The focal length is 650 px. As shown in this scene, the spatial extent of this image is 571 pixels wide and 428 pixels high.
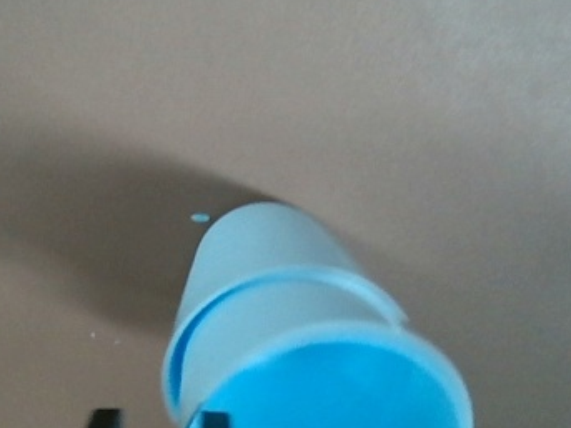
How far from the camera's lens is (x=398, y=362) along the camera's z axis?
192 mm

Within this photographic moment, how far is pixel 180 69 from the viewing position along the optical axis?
237 millimetres

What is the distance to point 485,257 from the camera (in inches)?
11.05

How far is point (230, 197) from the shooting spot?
0.847 feet

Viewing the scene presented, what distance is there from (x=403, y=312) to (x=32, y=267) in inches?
6.25

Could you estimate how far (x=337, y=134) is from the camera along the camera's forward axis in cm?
25.3

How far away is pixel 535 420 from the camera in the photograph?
1.039 ft

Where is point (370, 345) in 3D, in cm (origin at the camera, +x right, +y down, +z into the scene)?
(2.5, 4.0, 20.1)

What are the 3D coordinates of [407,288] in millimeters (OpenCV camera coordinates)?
(51, 32, 283)

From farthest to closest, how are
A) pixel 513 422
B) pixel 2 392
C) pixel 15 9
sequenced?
pixel 513 422, pixel 2 392, pixel 15 9

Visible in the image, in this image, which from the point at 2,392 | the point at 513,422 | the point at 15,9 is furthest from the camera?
the point at 513,422

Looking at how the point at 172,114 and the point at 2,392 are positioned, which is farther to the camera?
the point at 2,392

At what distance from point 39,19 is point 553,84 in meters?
0.191

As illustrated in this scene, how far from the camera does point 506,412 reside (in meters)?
0.313

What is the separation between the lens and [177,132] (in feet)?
0.806

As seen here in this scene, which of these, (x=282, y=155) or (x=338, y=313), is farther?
(x=282, y=155)

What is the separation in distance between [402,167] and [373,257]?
0.130ft

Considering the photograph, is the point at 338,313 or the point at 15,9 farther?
the point at 15,9

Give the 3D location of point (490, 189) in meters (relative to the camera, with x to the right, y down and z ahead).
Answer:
(0.080, -0.010, 0.269)

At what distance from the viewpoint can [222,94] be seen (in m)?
0.242

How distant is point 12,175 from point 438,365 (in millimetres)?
171

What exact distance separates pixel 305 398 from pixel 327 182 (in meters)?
0.091

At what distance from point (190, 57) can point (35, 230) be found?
3.73 inches
